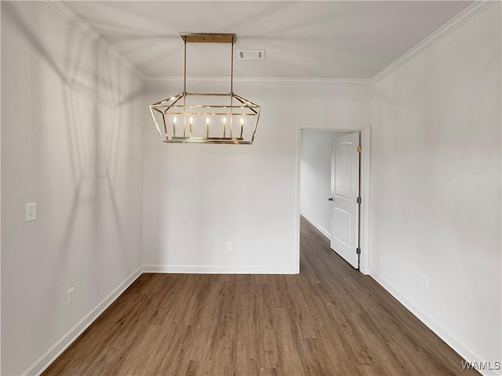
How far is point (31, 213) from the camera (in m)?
1.79
